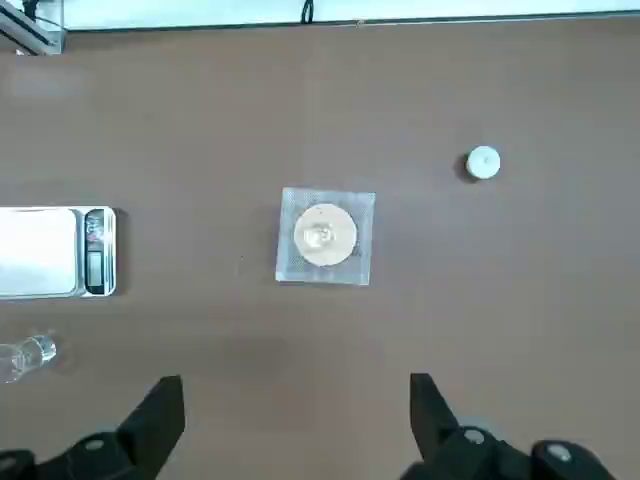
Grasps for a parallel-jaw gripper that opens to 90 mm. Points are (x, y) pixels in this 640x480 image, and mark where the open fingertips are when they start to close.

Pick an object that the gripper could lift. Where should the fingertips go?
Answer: [[467, 147], [487, 184]]

